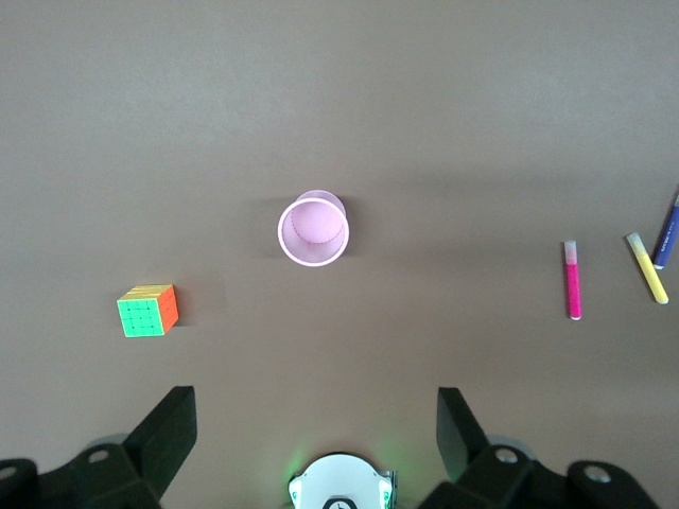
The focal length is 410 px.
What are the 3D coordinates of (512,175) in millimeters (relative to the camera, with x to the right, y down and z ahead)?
(247, -121, 594)

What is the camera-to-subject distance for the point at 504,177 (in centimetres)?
59.5

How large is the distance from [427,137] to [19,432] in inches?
33.89

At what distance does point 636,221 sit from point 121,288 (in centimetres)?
79.9

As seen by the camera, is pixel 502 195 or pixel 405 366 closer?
pixel 502 195

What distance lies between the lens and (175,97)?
56.4 centimetres

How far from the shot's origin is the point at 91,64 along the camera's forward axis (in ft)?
1.809

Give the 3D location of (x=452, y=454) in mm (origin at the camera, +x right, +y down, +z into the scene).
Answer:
(35, 63, 131)

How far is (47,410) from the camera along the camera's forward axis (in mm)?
717

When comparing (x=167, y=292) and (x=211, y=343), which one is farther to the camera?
(x=211, y=343)

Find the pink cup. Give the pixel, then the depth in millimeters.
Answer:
[312, 228], 605 millimeters

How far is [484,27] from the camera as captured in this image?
0.537 metres

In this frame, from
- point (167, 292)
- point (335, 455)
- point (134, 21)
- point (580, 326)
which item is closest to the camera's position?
point (134, 21)

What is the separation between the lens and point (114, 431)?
729 millimetres

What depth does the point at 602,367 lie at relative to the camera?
0.688 metres

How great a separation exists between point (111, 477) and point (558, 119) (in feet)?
2.110

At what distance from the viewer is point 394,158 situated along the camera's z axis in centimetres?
58.7

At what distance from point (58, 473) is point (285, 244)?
0.435 metres
